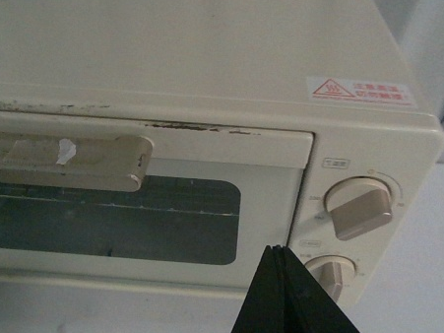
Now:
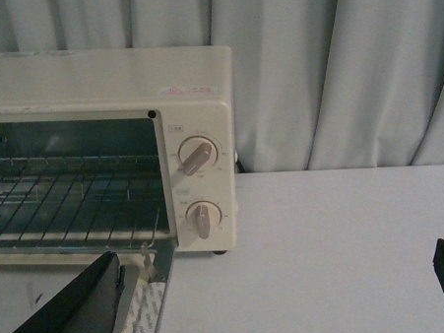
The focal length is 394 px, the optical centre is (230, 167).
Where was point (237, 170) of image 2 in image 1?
hidden
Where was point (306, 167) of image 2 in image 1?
hidden
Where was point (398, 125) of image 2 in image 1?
out of view
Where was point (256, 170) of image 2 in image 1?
hidden
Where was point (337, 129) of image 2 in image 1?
out of view
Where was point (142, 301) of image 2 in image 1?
out of view
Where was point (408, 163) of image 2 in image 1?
out of view
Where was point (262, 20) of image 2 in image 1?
out of view
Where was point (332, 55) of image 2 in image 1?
out of view
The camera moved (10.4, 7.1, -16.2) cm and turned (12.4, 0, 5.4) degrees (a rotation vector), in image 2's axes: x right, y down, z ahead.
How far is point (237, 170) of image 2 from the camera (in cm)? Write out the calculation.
Match in image 1: hidden, so can't triangulate
Estimated depth ~ 63.7 cm
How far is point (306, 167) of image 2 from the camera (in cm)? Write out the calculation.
Match in image 1: hidden, so can't triangulate
Estimated depth ~ 63.8 cm
